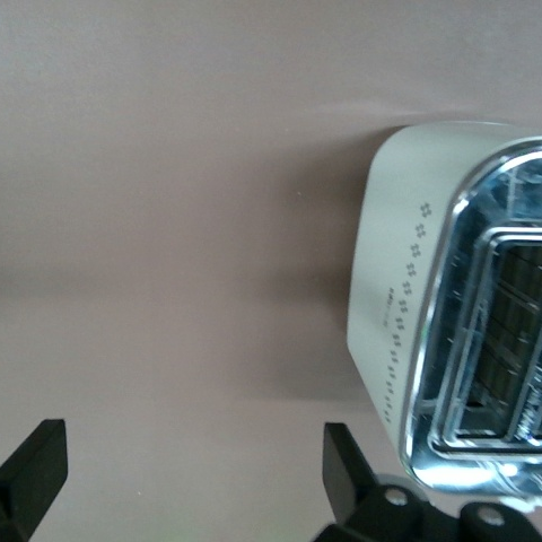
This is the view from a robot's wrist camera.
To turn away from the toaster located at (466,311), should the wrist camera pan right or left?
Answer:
left
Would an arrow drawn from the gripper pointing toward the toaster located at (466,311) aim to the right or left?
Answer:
right
